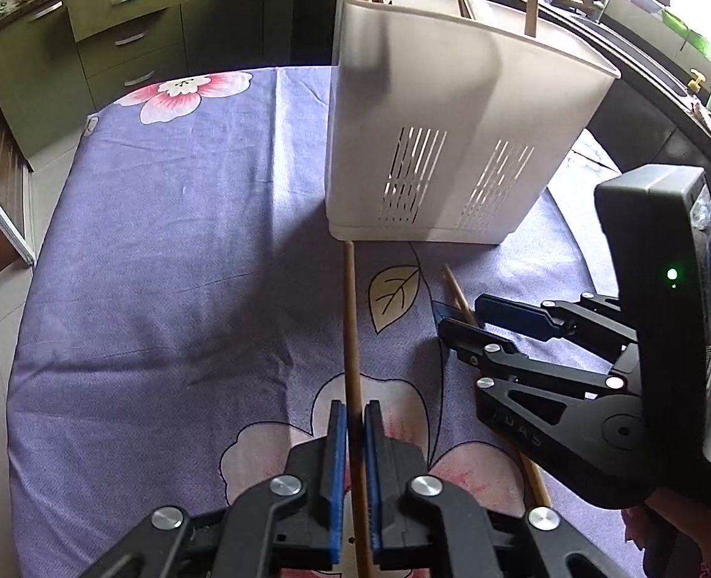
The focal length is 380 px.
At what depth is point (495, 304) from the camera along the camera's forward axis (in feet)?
0.69

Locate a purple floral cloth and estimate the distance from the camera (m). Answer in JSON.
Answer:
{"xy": [160, 286], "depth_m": 0.215}

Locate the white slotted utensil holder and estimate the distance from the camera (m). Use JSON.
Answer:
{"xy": [453, 122], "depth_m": 0.167}

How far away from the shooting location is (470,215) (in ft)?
0.76

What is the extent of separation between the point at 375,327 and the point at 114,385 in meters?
0.16

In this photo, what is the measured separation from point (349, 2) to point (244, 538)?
0.17 metres

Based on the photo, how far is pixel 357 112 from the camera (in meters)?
0.16

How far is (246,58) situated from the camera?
5.221ft

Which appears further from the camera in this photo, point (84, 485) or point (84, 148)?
point (84, 148)

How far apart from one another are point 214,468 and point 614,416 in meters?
0.18

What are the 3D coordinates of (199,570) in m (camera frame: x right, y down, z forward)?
(-0.032, 0.056, 0.056)

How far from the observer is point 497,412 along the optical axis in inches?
5.24

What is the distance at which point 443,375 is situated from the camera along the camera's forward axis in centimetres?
20.8

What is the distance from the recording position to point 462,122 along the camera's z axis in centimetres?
16.7

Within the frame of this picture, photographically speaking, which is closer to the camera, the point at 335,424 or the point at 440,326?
the point at 335,424

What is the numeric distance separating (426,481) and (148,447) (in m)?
0.16

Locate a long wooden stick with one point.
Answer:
(354, 360)

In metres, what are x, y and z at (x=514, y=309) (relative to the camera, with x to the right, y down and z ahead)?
(0.090, 0.010, 0.201)

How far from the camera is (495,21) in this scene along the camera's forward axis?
0.532 ft

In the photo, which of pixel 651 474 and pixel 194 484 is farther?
pixel 194 484
